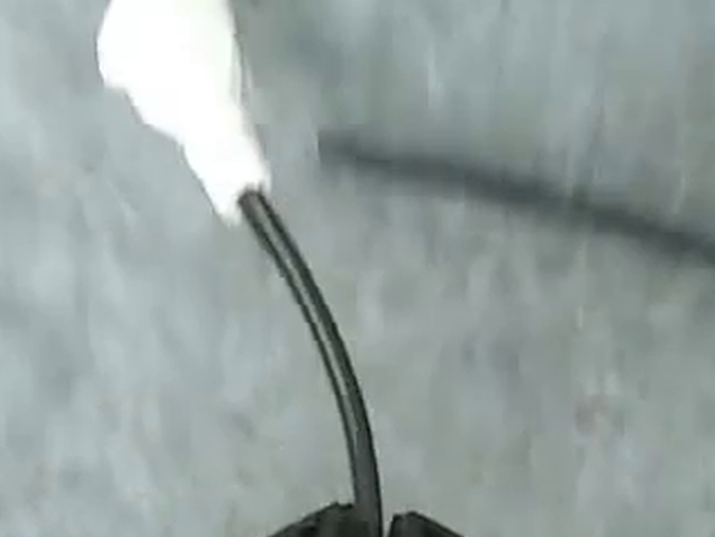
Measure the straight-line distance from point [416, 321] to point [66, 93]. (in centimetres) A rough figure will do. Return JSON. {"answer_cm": 7}
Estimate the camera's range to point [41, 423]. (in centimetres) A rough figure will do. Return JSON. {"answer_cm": 19}
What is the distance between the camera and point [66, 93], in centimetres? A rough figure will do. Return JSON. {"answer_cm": 18}
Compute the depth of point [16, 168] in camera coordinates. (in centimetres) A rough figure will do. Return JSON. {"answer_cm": 18}
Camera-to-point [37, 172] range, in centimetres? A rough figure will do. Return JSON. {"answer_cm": 18}
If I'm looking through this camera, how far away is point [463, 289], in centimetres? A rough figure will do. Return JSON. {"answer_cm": 18}
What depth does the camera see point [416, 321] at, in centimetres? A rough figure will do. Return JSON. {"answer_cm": 18}
